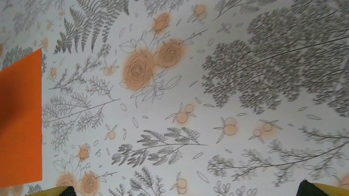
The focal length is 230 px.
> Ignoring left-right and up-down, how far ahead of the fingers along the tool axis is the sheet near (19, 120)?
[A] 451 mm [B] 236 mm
B
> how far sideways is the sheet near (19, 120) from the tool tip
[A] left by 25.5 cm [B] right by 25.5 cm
A
